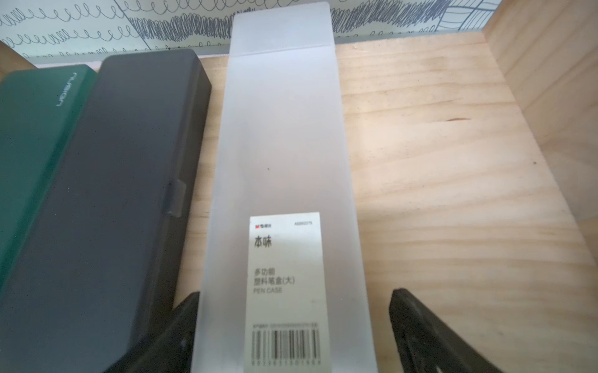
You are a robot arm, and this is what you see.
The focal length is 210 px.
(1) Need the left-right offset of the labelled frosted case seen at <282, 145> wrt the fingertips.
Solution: Looks like 8 millimetres to the left.
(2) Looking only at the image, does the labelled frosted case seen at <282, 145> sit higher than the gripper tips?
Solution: Yes.
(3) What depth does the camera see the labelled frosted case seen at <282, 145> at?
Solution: 113 millimetres, roughly.
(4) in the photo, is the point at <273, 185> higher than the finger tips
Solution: Yes.
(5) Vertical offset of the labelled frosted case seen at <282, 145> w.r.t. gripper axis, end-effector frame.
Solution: 54 millimetres up relative to the gripper axis.
